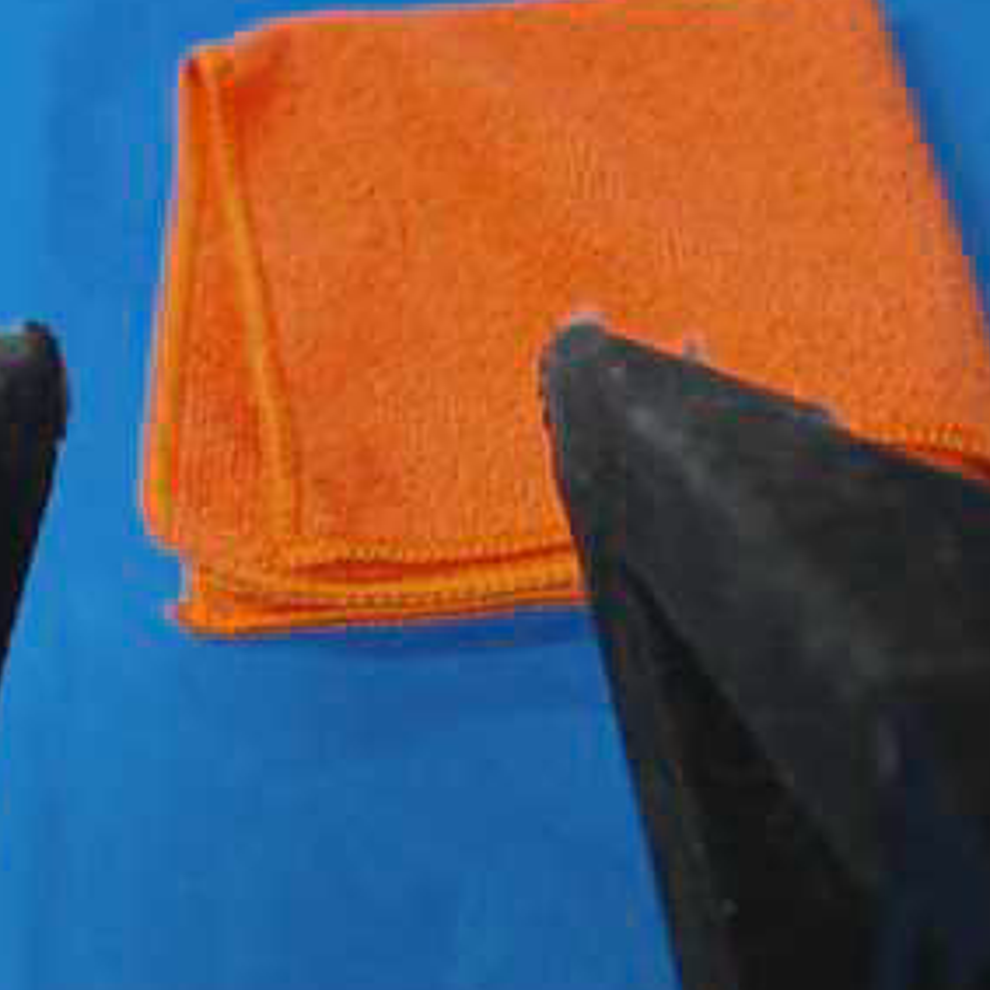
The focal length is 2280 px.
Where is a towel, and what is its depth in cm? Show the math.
Position in the image: (683, 166)
Endpoints: (156, 336), (968, 266)
Span in pixels = sqrt((968 - 156)**2 + (336 - 266)**2) = 815 px
True span ~ 14.8 cm
Distance from the camera = focal length * true span / span in pixels = 2280 * 14.8 / 815 = 41.4 cm
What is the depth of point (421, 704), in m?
0.37
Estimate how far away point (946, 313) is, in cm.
39.8
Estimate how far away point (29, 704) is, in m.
0.38
